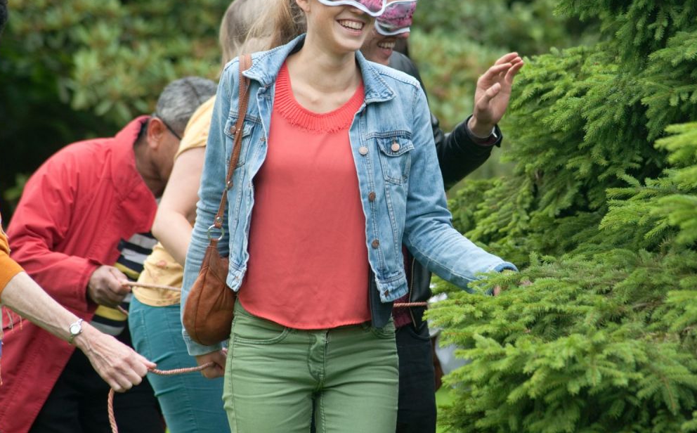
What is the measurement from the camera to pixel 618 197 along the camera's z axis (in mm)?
6992

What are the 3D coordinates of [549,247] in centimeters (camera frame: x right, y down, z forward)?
(69, 11, 733)

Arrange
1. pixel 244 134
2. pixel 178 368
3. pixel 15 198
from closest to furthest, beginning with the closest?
pixel 244 134
pixel 178 368
pixel 15 198

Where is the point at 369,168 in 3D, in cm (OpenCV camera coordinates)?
(6, -13, 587)

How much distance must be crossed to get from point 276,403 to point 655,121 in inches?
61.3

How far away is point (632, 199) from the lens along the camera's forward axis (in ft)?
20.7

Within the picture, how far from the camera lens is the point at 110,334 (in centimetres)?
899

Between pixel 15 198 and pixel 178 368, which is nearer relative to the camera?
pixel 178 368

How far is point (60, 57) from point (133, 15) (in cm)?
94

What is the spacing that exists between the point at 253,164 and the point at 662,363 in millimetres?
1394

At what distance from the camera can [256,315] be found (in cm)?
591

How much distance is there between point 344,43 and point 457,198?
327 centimetres

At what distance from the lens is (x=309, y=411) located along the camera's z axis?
595cm

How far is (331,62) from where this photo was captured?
19.9 feet

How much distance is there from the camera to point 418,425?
280 inches

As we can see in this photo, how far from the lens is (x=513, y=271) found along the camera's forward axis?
19.0ft

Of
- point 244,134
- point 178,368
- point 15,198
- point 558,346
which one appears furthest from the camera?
point 15,198

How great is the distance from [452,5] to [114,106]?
556cm

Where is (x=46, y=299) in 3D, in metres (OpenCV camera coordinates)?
(-0.87, 0.24, 6.14)

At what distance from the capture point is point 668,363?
5.05 meters

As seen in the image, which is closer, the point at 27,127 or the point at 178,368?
the point at 178,368

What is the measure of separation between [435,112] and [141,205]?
378 inches

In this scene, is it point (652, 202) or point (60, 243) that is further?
point (60, 243)
